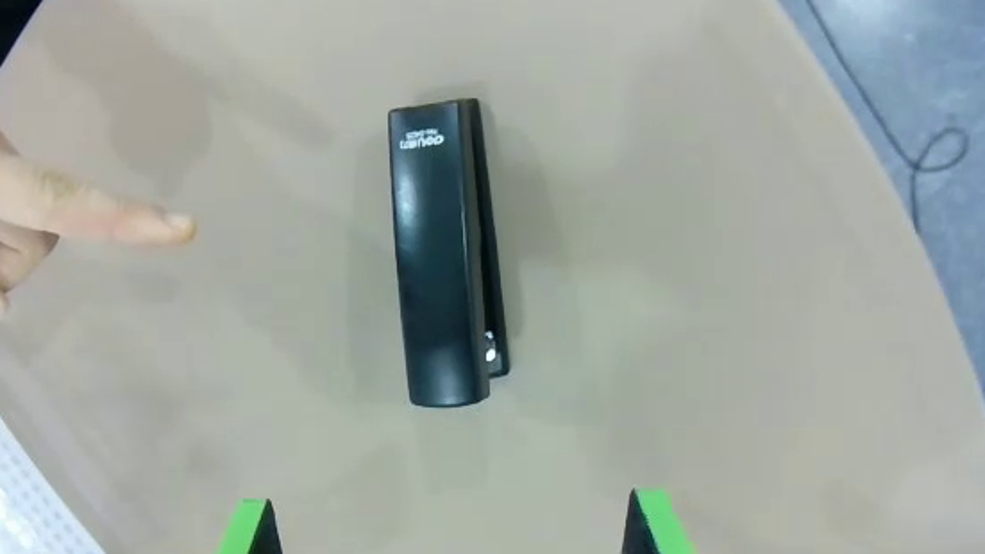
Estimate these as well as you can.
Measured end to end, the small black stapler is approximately 0.11 metres.
